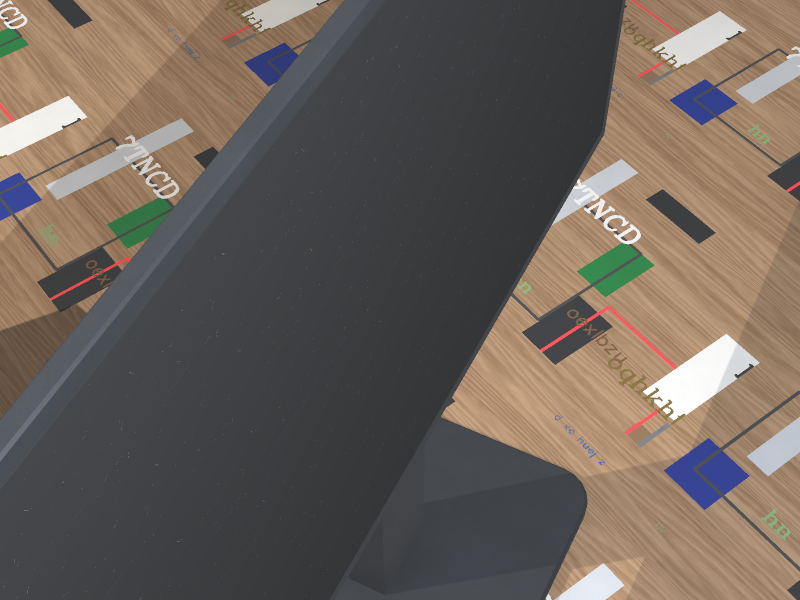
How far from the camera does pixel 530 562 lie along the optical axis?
858 millimetres

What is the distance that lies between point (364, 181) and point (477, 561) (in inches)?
16.22

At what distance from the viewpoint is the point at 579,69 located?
772 millimetres

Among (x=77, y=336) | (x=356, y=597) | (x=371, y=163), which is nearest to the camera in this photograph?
(x=77, y=336)

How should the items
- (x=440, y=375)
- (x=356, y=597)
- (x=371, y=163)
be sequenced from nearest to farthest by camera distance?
(x=371, y=163)
(x=440, y=375)
(x=356, y=597)

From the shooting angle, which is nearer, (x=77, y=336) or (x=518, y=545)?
(x=77, y=336)

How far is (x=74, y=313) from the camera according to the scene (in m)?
0.998

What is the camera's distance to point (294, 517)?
582 mm

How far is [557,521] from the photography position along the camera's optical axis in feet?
2.877

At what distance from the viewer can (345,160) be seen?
0.486 metres

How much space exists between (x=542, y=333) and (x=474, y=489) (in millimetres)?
148

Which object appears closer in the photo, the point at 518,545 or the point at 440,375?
the point at 440,375

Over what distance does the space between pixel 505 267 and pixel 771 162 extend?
405 millimetres

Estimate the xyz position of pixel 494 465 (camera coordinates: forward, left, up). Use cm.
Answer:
(90.3, -6.4, -11.1)

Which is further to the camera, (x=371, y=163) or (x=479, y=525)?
(x=479, y=525)

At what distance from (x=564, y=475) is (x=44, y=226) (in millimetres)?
453

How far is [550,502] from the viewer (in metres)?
0.886

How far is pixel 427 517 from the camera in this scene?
0.879 meters

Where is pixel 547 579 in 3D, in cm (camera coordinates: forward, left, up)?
(85.1, -9.3, -17.7)

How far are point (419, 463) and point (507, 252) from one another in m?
0.138

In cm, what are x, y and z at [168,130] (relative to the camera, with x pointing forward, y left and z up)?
(111.8, 19.3, 14.1)

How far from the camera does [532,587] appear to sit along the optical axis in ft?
2.781

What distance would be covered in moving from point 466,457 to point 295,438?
0.375 m
